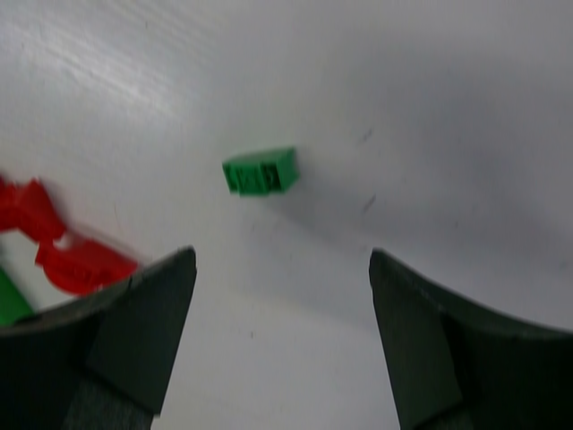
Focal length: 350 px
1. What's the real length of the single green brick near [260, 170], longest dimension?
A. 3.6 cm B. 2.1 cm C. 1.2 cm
A
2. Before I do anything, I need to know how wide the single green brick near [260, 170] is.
2.2 cm.
